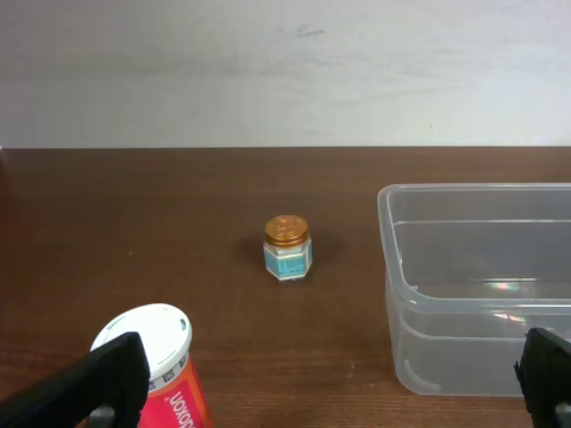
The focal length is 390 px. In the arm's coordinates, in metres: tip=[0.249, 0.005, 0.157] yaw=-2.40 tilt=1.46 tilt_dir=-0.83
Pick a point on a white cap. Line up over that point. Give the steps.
White cap: at (158, 320)
Where the gripper would land: below the picture
Gap right in the picture ~ -0.074 m
Gap up in the picture ~ 0.051 m
Picture right, in the arm's axes = (cos(yaw), sin(yaw)) = (cos(-2.40), sin(-2.40)) = (-0.737, -0.675)
Picture up, in the arm's axes = (-sin(yaw), cos(yaw)) = (0.675, -0.737)
Move = gap right * picture right + gap up * picture up = -0.074 * (-0.737, -0.675) + 0.051 * (0.675, -0.737) = (0.089, 0.012) m
New position = tip + move = (0.249, 0.005) + (0.089, 0.012) = (0.338, 0.017) m
Length of the move = sqrt(0.089**2 + 0.012**2) = 0.090 m
Lined up before moving (within 0.02 m)? 0.090 >= 0.02, so no
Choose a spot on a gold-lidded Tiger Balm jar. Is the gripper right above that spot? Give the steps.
Gold-lidded Tiger Balm jar: at (287, 249)
Where the gripper would land: below the picture
Gap right in the picture ~ -0.043 m
Gap up in the picture ~ 0.208 m
Picture right, in the arm's axes = (cos(yaw), sin(yaw)) = (cos(-2.40), sin(-2.40)) = (-0.737, -0.675)
Picture up, in the arm's axes = (-sin(yaw), cos(yaw)) = (0.675, -0.737)
Move = gap right * picture right + gap up * picture up = -0.043 * (-0.737, -0.675) + 0.208 * (0.675, -0.737) = (0.172, -0.124) m
New position = tip + move = (0.249, 0.005) + (0.172, -0.124) = (0.421, -0.119) m
Length of the move = sqrt(0.172**2 + (-0.124)**2) = 0.212 m
Lined up (within 0.02 m)? 0.212 >= 0.02, so no
